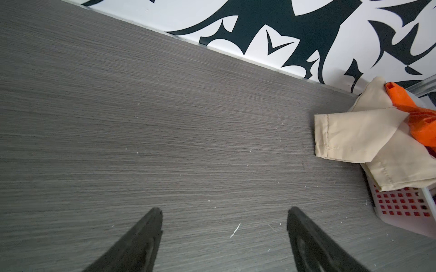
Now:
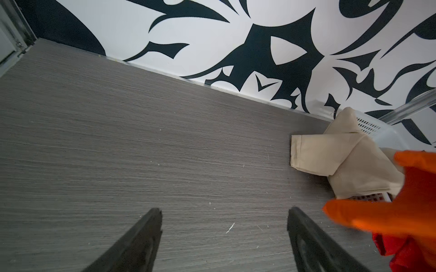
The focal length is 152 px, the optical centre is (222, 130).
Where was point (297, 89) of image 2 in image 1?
[316, 52]
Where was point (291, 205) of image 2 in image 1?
[306, 196]
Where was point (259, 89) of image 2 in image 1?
[269, 52]
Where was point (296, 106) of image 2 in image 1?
[310, 75]
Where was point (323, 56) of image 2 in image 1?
[360, 3]
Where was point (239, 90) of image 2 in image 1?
[243, 52]
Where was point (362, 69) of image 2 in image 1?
[404, 24]
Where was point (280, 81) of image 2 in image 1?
[296, 41]
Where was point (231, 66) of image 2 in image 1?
[235, 17]
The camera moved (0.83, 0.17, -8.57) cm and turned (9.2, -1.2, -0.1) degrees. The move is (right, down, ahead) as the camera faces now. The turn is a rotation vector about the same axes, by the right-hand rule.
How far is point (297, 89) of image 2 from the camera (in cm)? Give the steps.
In image 1: (316, 52)
Lens distortion: small, but non-square pixels can throw off triangulation
Estimated depth: about 52.4 cm
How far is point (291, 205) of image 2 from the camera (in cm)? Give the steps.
In image 1: (306, 196)
Lens distortion: small, but non-square pixels can throw off triangulation
Estimated depth: about 35.8 cm
